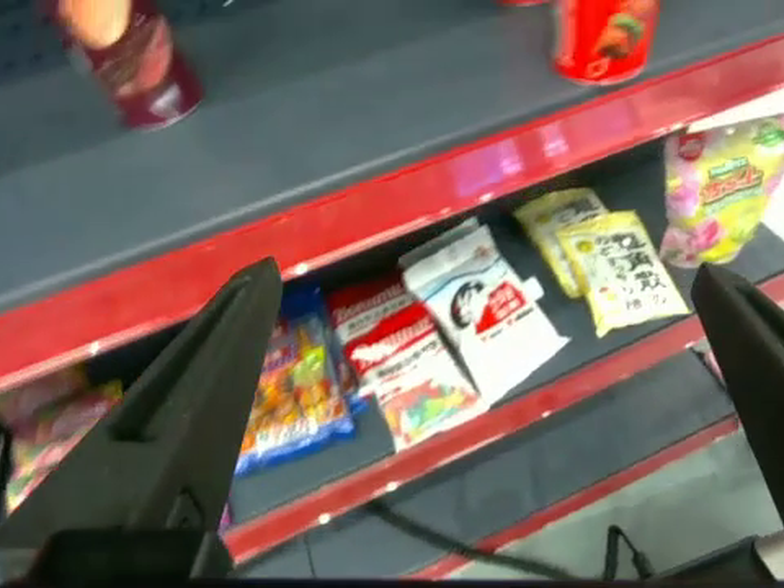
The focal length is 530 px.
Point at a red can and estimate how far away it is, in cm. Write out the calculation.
Location: (605, 26)
Endpoints: (557, 42), (650, 42)
Span in the image = 650 − 557 = 93 px
Real span ≈ 6.0 cm
Distance = focal length × real span ÷ span in the image = 530 × 6.0 ÷ 93 = 34.2 cm
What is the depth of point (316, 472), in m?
0.636
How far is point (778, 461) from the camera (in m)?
0.097
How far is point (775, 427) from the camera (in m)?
0.098
